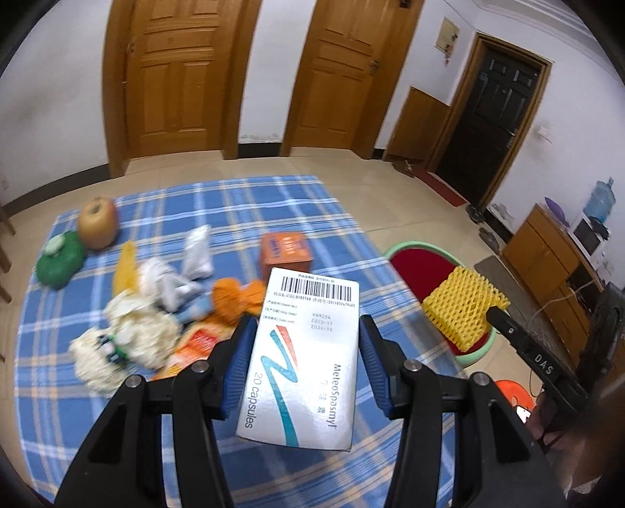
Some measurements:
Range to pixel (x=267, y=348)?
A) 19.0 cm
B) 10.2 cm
B)
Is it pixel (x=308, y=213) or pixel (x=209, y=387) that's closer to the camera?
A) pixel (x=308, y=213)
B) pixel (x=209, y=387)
B)
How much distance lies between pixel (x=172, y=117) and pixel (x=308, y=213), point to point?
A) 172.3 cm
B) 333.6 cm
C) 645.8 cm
A)
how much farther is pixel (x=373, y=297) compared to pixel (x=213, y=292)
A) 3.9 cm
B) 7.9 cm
B)
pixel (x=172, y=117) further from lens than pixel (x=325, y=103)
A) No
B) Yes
A)
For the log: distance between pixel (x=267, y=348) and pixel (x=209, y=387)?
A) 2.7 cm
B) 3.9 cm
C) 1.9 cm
B)
